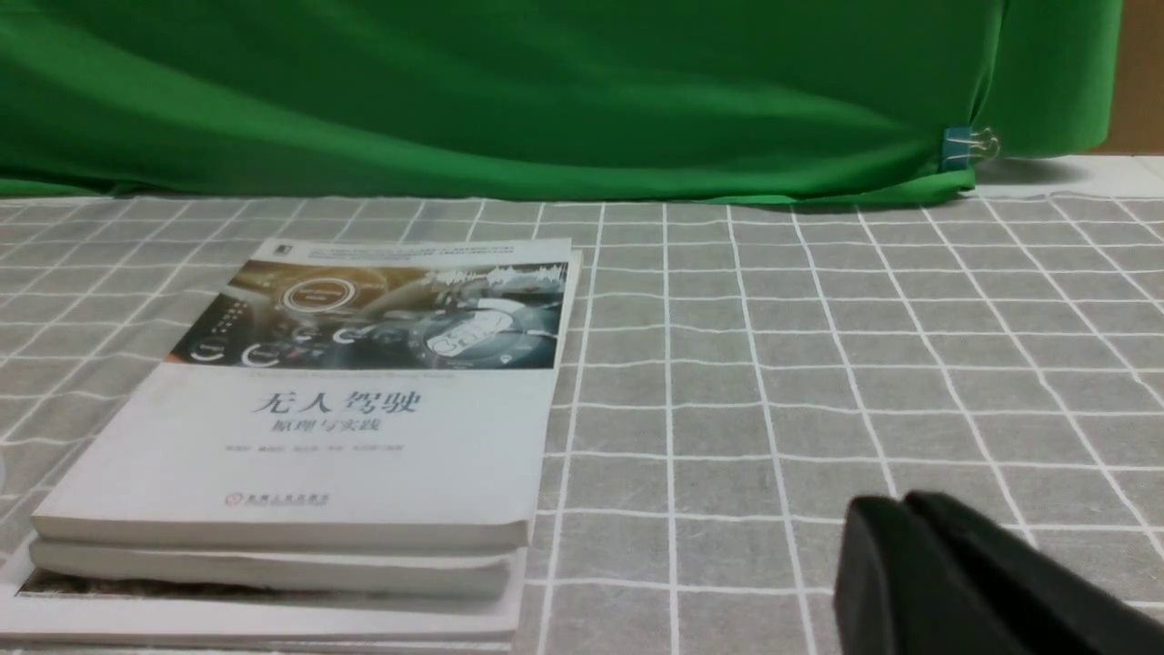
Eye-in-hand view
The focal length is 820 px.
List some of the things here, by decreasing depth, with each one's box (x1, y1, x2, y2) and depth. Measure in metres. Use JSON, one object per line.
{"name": "green cloth", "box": [0, 0, 1019, 203], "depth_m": 0.611}
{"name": "green cloth", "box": [976, 0, 1122, 157], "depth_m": 0.601}
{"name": "white book", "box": [33, 239, 581, 551], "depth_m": 0.380}
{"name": "white book", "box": [0, 542, 526, 648], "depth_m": 0.317}
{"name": "white book", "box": [30, 539, 516, 597], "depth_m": 0.306}

